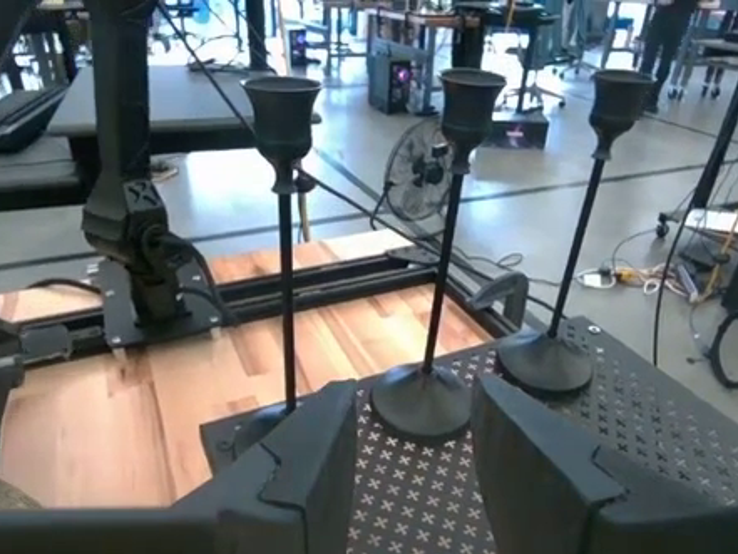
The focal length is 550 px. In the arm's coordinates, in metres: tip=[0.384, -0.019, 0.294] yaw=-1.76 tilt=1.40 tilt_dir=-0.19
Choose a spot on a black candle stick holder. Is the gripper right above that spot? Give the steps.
Black candle stick holder: at (281, 97)
Where the gripper would land: below the picture
Error right in the picture ≈ -0.046 m
Error up in the picture ≈ 0.138 m
Picture right, in the arm's axes = (cos(yaw), sin(yaw)) = (cos(-1.76), sin(-1.76)) = (-0.188, -0.982)
Picture up, in the arm's axes = (-sin(yaw), cos(yaw)) = (0.982, -0.188)
Move = error right · picture right + error up · picture up = -0.046 · (-0.188, -0.982) + 0.138 · (0.982, -0.188) = (0.144, 0.019) m
Goal = tip + move = (0.384, -0.019) + (0.144, 0.019) = (0.528, 0.000) m
Distance to move = √(0.144² + 0.019²) = 0.145 m
Lined up (within 0.02 m)? 0.145 ≥ 0.02, so no
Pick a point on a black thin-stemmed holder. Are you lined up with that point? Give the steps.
Black thin-stemmed holder: at (546, 362)
Where the gripper would land: below the picture
Error right in the picture ≈ 0.115 m
Error up in the picture ≈ 0.219 m
Picture right, in the arm's axes = (cos(yaw), sin(yaw)) = (cos(-1.76), sin(-1.76)) = (-0.188, -0.982)
Picture up, in the arm's axes = (-sin(yaw), cos(yaw)) = (0.982, -0.188)
Move = error right · picture right + error up · picture up = 0.115 · (-0.188, -0.982) + 0.219 · (0.982, -0.188) = (0.193, -0.154) m
Goal = tip + move = (0.384, -0.019) + (0.193, -0.154) = (0.577, -0.173) m
Distance to move = √(0.193² + (-0.154)²) = 0.247 m
Lined up (within 0.02 m)? 0.247 ≥ 0.02, so no
